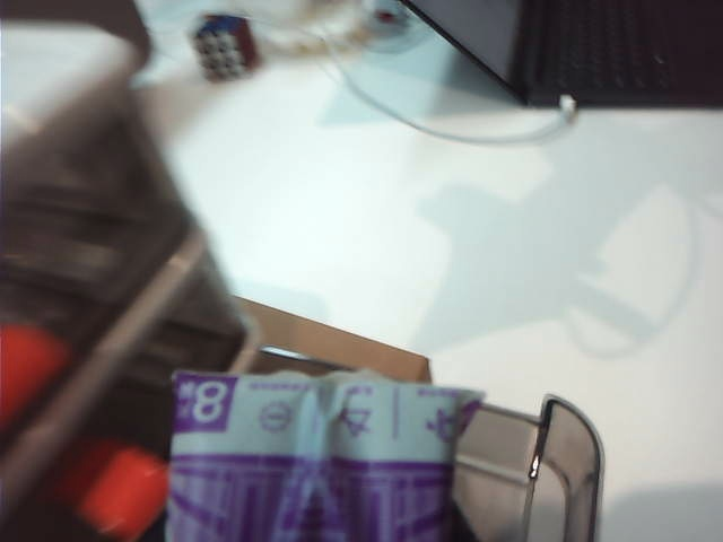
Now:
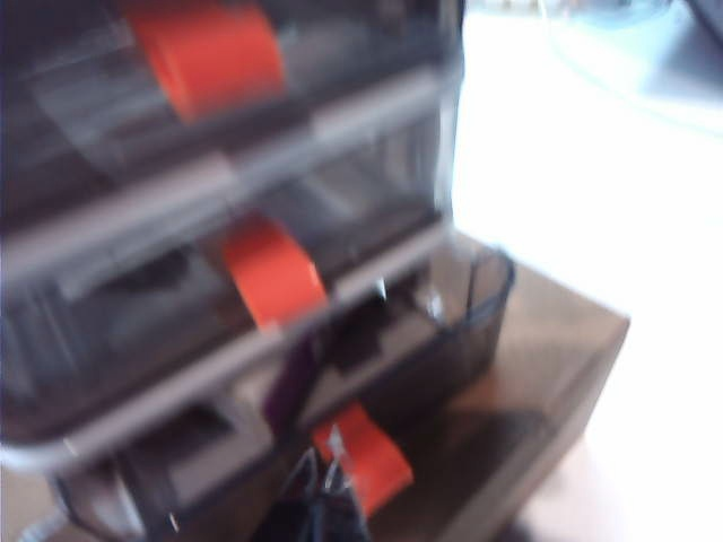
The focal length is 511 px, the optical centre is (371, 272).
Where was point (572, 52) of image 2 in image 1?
[367, 87]
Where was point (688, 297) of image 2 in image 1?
[496, 295]
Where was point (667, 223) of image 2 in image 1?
[469, 232]
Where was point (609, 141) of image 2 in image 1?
[412, 168]
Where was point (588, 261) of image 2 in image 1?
[415, 284]
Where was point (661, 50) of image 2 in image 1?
[440, 71]
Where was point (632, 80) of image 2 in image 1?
[421, 105]
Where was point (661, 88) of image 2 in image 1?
[445, 108]
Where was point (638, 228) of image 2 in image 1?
[449, 243]
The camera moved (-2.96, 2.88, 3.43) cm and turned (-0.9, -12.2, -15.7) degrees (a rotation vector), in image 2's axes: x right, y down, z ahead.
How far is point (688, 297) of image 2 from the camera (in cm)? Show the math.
In image 1: (496, 295)
Lens distortion: small
Without the rotation = (496, 295) rotated by (0.9, 12.2, 15.7) degrees = (607, 340)
Parallax in x = 607 - 688 = -81 px
Pixels from centre = 607 - 371 = 236 px
Depth = (focal length * move right - pixels from centre * move ahead) / parallax = (511 * (-2.96) - 236 * 3.43) / (-81) = (-1512.56 - 809.48) / (-81) = -2322.04 / (-81) = 28.7 cm
